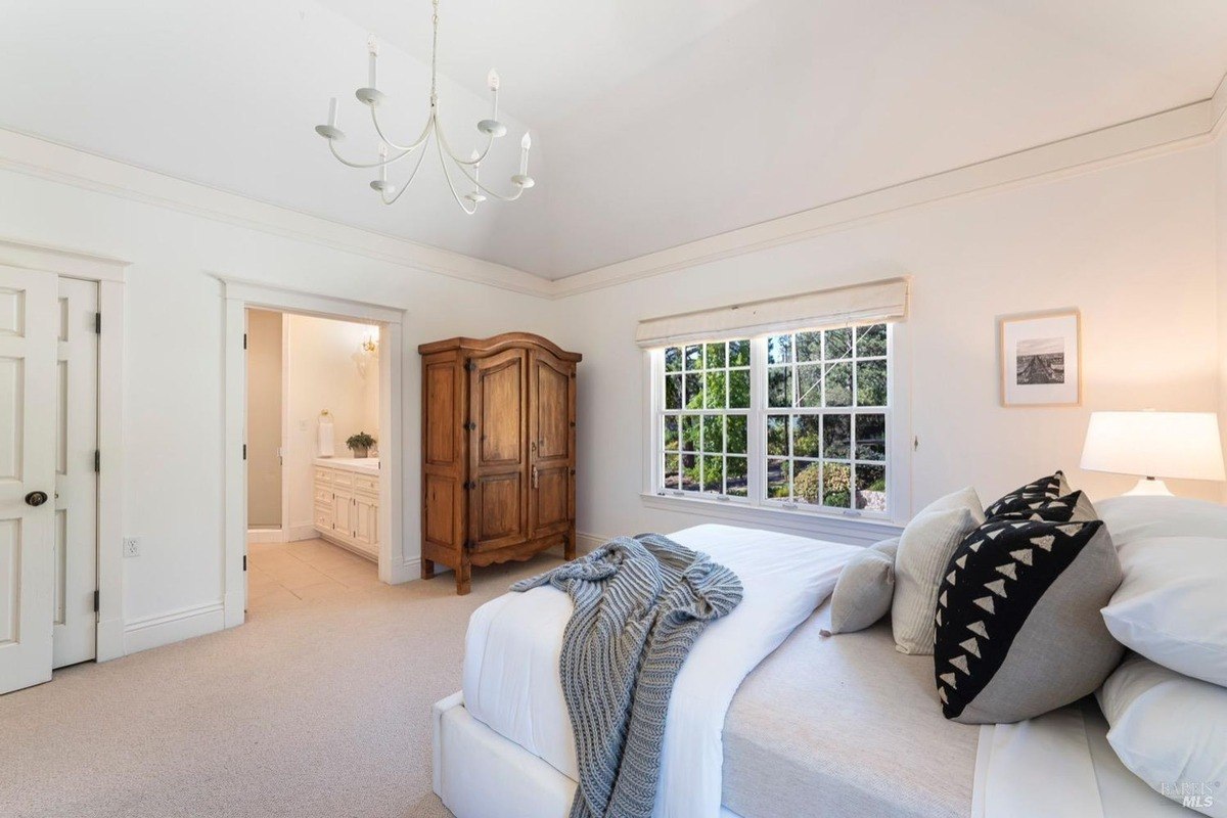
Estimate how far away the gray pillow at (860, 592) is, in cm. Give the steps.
Endpoints: (898, 538), (822, 633)
Real span ~ 34.8 cm
Apparent span = sqrt((898 - 822)**2 + (633 - 538)**2) = 122 px
Focal length ~ 500 px
Distance from the camera = focal length * real span / apparent span = 500 * 34.8 / 122 = 142.6 cm
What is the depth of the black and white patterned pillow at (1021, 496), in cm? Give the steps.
Endpoints: (984, 515), (1066, 480)
Real span ~ 28.0 cm
Apparent span = sqrt((1066 - 984)**2 + (515 - 480)**2) = 89 px
Distance from the camera = focal length * real span / apparent span = 500 * 28.0 / 89 = 157.3 cm
